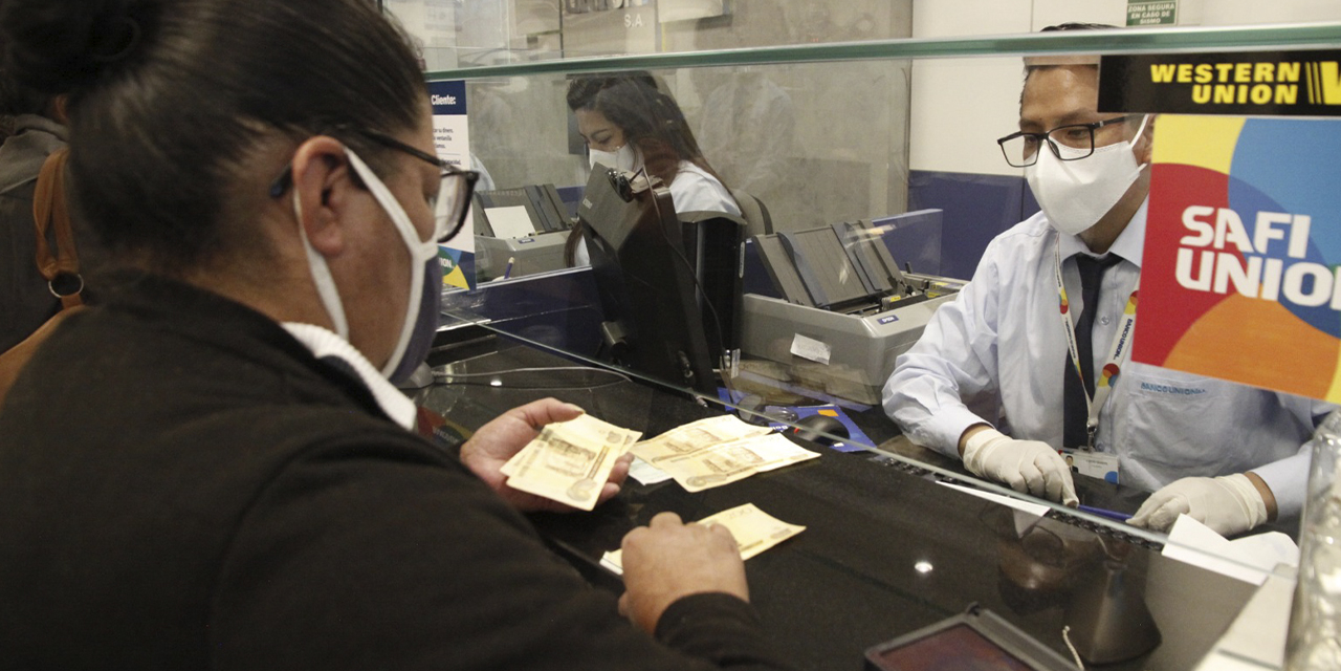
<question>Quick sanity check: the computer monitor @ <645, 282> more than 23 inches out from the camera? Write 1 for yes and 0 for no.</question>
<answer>1</answer>
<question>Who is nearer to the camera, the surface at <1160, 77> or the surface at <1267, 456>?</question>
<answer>The surface at <1160, 77> is closer to the camera.</answer>
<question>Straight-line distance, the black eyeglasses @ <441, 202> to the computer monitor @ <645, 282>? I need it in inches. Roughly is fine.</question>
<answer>That's roughly 21 inches.</answer>
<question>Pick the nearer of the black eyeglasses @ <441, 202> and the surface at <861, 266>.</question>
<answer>Pretty sure it's the black eyeglasses @ <441, 202>.</answer>
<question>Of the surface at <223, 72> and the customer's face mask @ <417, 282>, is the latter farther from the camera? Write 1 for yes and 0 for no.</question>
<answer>1</answer>
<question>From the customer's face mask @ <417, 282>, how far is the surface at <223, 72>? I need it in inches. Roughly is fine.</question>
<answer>It comes to 8 inches.</answer>
